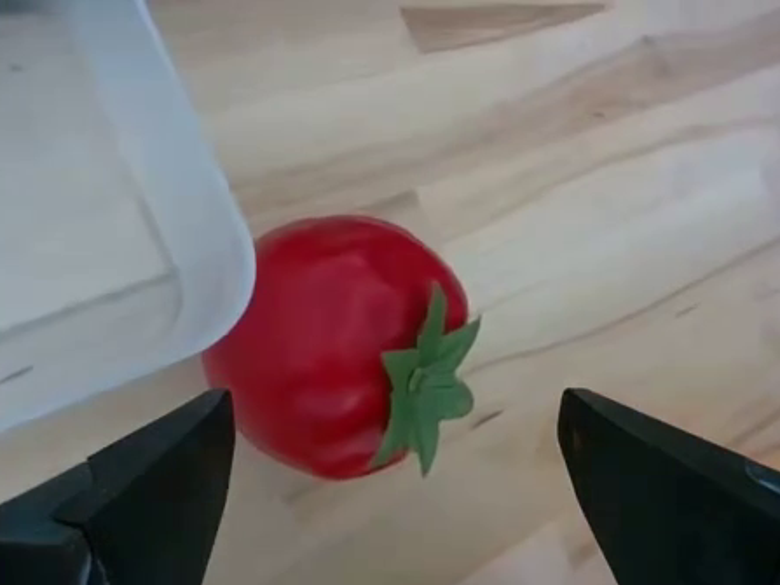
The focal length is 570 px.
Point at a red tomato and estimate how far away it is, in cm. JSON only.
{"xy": [332, 350], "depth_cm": 12.5}
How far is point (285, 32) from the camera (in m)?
0.196
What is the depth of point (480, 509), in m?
0.198
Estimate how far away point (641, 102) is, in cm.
25.0
